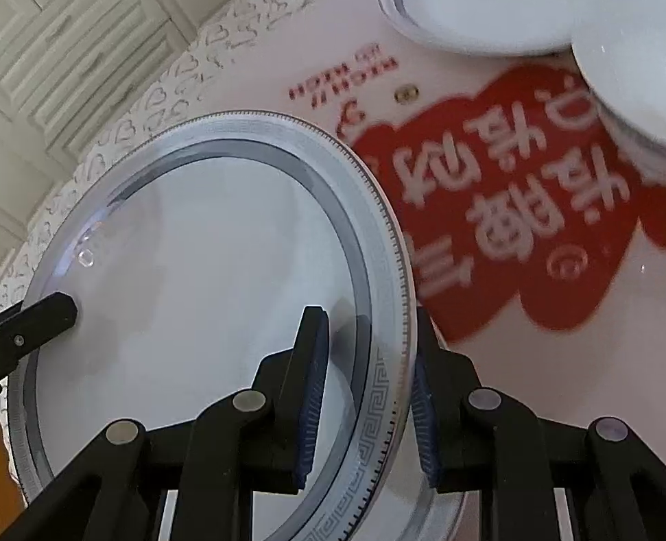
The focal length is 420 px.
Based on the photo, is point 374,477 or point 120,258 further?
point 120,258

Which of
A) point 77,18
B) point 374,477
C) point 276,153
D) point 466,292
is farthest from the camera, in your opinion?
point 77,18

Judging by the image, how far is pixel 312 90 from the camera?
0.30 m

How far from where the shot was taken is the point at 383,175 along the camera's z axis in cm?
24.5

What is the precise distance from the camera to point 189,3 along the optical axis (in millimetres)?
1506

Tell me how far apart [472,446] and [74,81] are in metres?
1.85

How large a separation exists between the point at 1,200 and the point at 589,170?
1.97 m

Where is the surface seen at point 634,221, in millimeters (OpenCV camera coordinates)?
(154, -20, 176)

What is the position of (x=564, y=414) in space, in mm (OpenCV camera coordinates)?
(99, 67, 159)

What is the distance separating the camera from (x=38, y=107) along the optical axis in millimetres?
1306

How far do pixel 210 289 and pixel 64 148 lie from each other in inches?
70.42

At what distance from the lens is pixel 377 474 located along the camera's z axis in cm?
9.4

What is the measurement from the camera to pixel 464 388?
0.09m

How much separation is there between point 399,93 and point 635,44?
15.9cm

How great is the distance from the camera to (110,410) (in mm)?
166

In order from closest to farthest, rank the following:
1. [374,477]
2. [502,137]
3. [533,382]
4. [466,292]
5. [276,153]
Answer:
1. [374,477]
2. [276,153]
3. [533,382]
4. [466,292]
5. [502,137]

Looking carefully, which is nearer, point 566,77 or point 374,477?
point 374,477

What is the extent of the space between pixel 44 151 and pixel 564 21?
1.85 meters

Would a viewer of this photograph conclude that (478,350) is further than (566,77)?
No

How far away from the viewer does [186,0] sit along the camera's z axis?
4.874ft

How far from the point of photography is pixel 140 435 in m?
0.07

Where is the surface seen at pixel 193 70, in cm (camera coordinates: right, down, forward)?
(-46.0, -62.3, 119.4)

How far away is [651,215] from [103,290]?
0.908 feet
